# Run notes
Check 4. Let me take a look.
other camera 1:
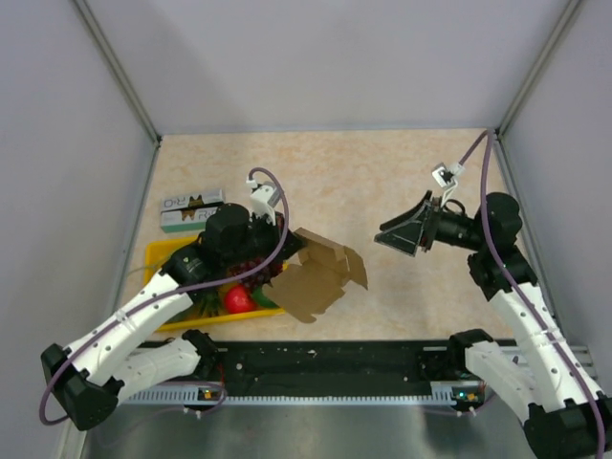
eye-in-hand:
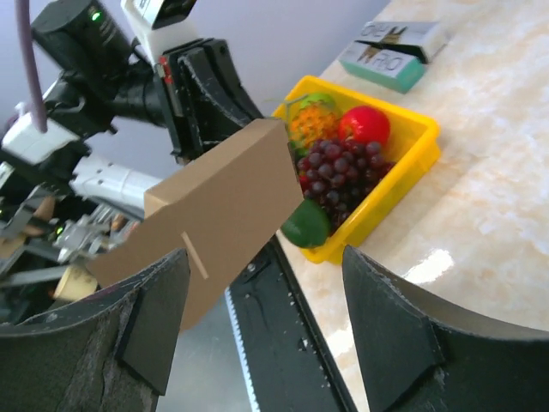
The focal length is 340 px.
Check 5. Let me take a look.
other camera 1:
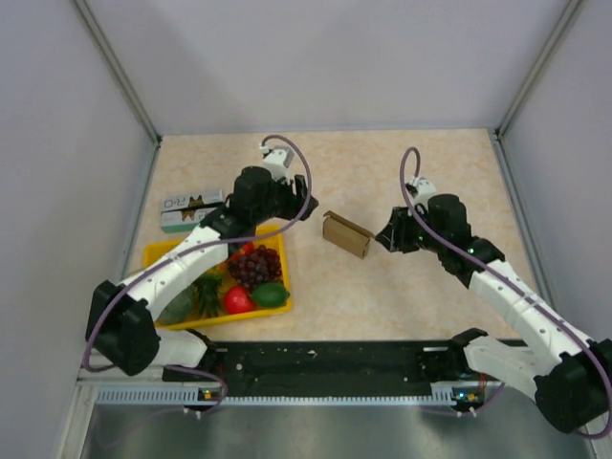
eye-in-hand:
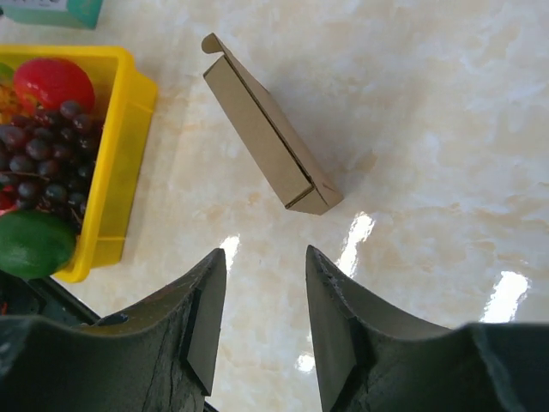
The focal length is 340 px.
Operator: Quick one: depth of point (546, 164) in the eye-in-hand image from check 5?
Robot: 0.238 m
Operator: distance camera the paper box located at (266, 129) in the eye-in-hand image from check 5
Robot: 0.237 m
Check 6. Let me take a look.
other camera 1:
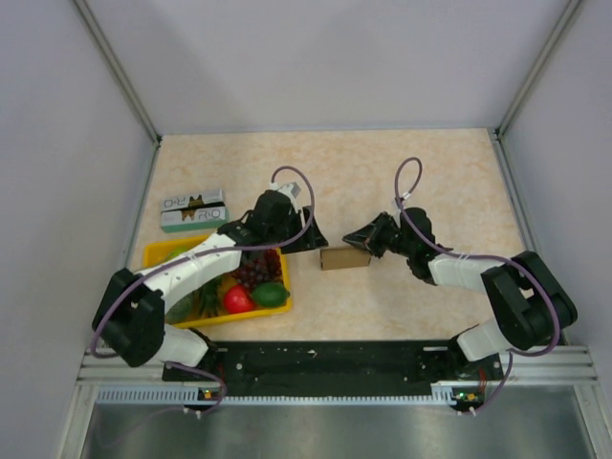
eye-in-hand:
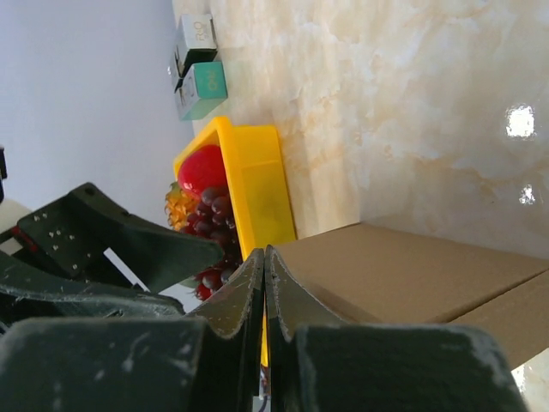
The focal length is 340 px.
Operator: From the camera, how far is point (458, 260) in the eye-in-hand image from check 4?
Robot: 0.388 m
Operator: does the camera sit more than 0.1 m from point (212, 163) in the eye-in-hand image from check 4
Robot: yes
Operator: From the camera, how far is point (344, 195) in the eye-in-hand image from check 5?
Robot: 0.296 m
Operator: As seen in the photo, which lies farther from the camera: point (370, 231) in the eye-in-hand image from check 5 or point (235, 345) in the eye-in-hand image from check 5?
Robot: point (235, 345) in the eye-in-hand image from check 5
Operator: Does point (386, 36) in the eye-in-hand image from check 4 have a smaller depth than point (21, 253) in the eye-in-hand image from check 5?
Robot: no
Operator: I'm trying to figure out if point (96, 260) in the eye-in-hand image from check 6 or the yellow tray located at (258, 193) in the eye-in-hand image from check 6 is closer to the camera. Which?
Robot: point (96, 260) in the eye-in-hand image from check 6
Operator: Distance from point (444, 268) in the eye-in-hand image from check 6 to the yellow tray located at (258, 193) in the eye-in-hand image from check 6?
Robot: 0.204 m
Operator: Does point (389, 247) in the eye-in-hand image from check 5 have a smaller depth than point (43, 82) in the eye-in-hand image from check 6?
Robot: yes
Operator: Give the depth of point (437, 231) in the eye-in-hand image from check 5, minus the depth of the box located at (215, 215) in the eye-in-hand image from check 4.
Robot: 0.036 m
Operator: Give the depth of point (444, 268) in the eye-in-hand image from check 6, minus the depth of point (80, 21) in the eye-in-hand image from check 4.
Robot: -0.119 m
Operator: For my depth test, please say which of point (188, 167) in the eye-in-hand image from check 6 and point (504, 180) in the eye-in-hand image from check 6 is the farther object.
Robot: point (188, 167) in the eye-in-hand image from check 6
